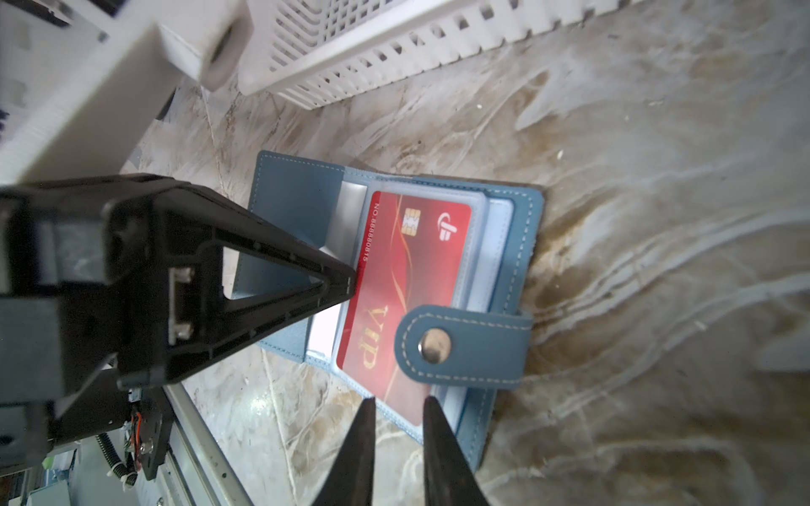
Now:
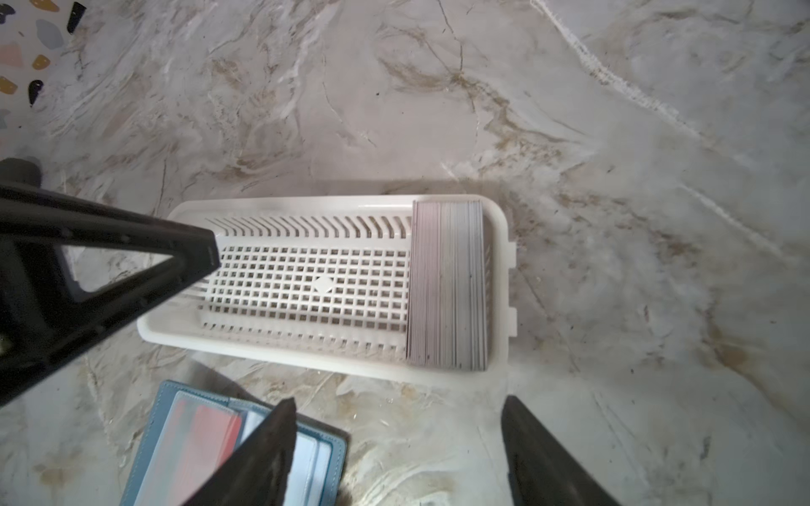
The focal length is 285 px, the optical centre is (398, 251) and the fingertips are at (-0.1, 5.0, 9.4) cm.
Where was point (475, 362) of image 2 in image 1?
out of view
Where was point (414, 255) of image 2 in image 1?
out of view
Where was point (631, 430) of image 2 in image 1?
out of view
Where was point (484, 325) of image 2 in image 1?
out of view
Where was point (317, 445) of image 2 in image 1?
[486, 203]
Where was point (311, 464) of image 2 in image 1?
[476, 235]
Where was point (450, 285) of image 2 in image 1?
out of view
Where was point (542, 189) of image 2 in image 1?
out of view
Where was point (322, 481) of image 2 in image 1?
[498, 259]
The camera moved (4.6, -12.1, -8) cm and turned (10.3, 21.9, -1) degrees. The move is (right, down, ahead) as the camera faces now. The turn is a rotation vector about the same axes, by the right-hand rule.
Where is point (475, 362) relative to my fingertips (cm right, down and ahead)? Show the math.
In image 1: out of view, so can't triangulate
Depth ≈ 13.9 cm
Right of the camera ≈ 3.8 cm
Down from the camera ≈ 5.1 cm
Offset = (right, down, depth) - fingertips = (3.8, 5.1, 13.9) - (-0.1, 5.0, 9.4) = (3.9, 0.1, 4.5) cm
Between the fingers? no
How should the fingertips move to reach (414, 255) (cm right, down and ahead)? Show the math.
In image 1: out of view, so can't triangulate
Depth ≈ 16.0 cm
Right of the camera = (x - centre x) * depth / focal length = (414 - 398) * 16.0 / 285 = 0.9 cm
Down from the camera = (y - centre y) * depth / focal length = (255 - 251) * 16.0 / 285 = 0.2 cm
Offset = (right, down, depth) - fingertips = (0.9, 0.2, 16.0) - (-0.1, 5.0, 9.4) = (1.0, -4.8, 6.6) cm
Between the fingers? no
